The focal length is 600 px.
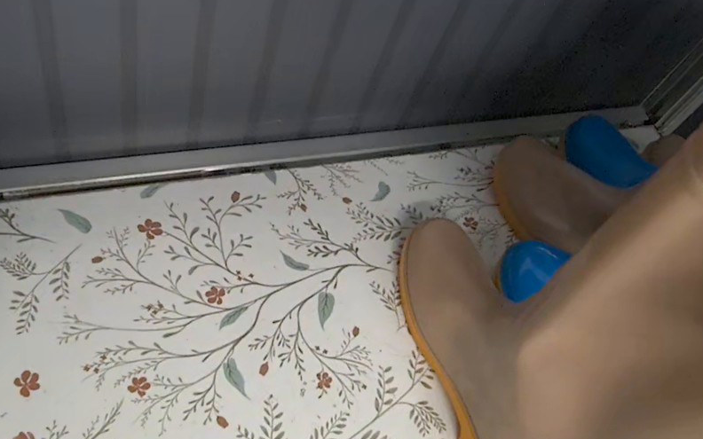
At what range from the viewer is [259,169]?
0.541 m

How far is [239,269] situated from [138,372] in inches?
4.46

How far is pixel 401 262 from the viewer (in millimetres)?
516

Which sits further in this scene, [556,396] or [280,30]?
[280,30]

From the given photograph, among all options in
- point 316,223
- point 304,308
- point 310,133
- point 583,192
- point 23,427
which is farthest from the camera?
point 310,133

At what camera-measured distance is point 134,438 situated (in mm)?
384

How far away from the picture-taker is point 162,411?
0.399 m

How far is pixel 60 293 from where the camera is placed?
420 mm

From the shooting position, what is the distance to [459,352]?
0.449 metres

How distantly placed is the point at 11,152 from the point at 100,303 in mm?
153

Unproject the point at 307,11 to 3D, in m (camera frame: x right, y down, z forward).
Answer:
(-0.037, -0.150, 0.485)

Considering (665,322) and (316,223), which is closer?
(665,322)

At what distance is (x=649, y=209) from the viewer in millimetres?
307

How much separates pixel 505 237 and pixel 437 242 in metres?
0.117

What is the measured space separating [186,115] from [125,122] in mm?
52

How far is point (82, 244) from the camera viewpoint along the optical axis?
0.447 m

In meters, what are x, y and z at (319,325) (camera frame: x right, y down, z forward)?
(-0.028, 0.081, 0.476)

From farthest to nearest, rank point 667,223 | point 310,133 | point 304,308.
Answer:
point 310,133, point 304,308, point 667,223

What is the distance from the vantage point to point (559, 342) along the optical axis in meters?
0.360

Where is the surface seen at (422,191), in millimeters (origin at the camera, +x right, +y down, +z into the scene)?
(65, -23, 588)

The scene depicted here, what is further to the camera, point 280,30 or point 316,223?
point 316,223

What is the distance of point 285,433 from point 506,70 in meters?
0.417

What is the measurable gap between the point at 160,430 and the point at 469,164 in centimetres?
39.1
